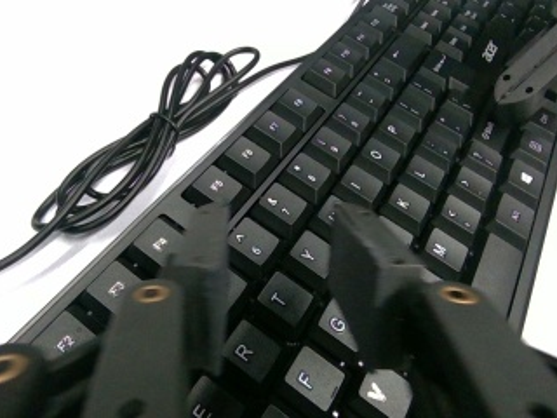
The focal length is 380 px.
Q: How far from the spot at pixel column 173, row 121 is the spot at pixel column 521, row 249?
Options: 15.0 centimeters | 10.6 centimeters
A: 15.0 centimeters
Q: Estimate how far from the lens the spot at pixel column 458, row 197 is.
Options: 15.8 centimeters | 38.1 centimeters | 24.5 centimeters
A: 15.8 centimeters
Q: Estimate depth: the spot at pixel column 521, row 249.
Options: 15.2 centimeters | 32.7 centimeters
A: 15.2 centimeters
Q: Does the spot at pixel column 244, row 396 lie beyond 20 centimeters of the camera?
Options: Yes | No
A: No
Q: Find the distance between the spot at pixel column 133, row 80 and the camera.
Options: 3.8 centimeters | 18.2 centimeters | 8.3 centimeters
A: 18.2 centimeters
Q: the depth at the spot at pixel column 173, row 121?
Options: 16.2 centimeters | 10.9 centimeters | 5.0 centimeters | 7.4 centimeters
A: 16.2 centimeters
